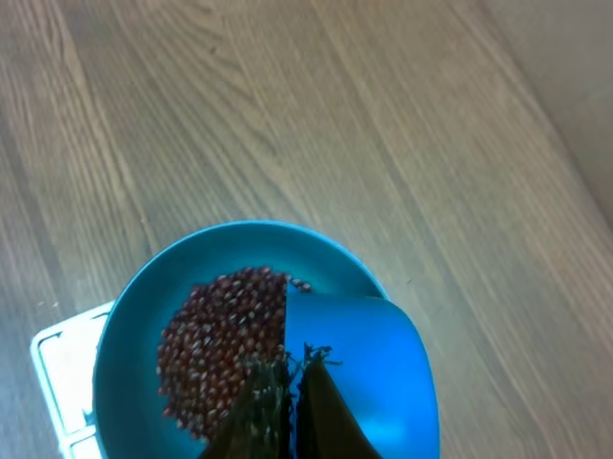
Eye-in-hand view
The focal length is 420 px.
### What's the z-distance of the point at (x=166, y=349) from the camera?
0.267 meters

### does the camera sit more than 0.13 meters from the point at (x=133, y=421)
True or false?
true

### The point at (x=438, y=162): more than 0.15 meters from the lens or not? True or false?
true

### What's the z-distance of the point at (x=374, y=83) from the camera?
0.377 meters

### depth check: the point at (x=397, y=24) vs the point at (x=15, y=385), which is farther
the point at (x=397, y=24)

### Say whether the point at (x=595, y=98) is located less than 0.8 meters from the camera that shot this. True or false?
true

